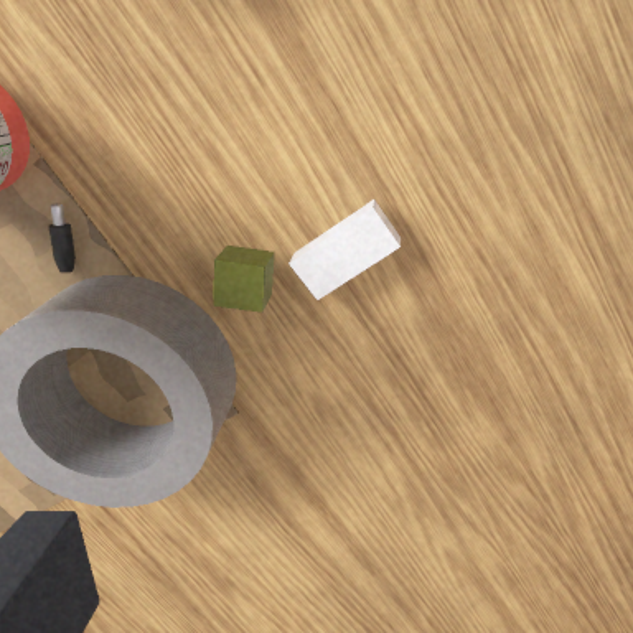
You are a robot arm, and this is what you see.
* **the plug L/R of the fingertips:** left
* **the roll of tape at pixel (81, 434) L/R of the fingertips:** left
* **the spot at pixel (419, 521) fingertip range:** 30 centimeters
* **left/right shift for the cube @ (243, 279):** 8 centimeters left
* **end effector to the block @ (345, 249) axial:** 21 centimeters
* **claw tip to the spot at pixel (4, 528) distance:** 40 centimeters
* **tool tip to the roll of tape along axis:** 21 centimeters
